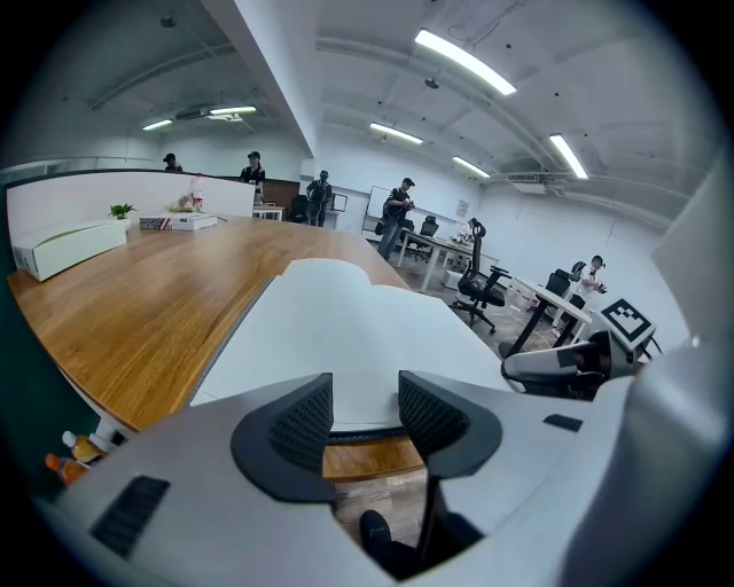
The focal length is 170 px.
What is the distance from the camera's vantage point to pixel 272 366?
11.8 cm

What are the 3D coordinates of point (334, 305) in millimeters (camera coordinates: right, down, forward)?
(-36, 18, 195)

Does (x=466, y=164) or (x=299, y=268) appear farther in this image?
(x=466, y=164)

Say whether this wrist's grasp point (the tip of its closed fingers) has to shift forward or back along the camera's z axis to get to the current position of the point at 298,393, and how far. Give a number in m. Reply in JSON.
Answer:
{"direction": "back", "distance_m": 0.032}

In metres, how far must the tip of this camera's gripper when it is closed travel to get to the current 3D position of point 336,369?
0.037

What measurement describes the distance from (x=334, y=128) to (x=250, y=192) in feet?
13.151

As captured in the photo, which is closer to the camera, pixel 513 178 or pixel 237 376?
pixel 237 376

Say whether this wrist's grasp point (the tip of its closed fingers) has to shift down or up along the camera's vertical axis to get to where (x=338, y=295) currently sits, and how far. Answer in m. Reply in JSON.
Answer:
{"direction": "up", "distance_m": 0.046}

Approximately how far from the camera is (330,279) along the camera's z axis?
10.51 inches

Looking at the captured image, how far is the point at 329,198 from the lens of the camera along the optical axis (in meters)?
3.815

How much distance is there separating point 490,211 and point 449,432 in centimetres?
648.8

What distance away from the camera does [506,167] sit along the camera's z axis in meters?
3.444

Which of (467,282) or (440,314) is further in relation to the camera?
(467,282)

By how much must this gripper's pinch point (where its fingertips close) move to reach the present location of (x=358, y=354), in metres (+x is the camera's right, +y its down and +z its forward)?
(-0.014, 0.002, 0.031)

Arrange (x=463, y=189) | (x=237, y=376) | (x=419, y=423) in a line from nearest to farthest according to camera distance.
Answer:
(x=419, y=423) → (x=237, y=376) → (x=463, y=189)

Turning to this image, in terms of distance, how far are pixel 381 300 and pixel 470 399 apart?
173mm

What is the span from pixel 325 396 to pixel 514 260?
5.551 meters

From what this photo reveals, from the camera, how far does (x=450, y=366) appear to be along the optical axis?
0.146 meters

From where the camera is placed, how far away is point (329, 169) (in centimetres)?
401.3

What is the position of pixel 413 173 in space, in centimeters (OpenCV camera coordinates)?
(137.0, -332.8, 434.7)

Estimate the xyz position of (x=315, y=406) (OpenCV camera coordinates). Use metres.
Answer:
(-0.027, 0.065, 0.083)

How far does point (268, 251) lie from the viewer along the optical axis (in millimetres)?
339

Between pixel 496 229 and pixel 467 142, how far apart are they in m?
2.623

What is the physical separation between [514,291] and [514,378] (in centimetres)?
463.9

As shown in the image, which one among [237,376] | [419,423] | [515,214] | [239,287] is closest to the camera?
[419,423]

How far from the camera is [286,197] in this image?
407.0 cm

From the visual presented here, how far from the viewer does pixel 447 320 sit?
0.222 metres
